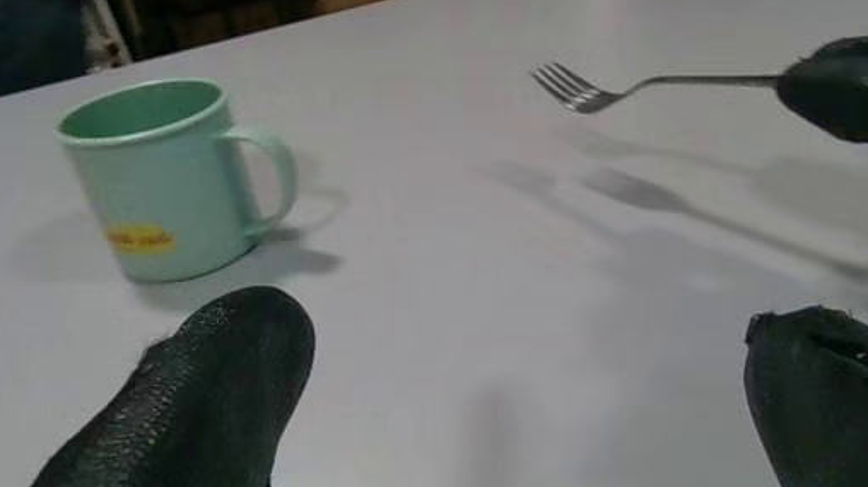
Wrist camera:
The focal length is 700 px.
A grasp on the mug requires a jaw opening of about 9 cm.
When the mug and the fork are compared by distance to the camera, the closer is the mug.
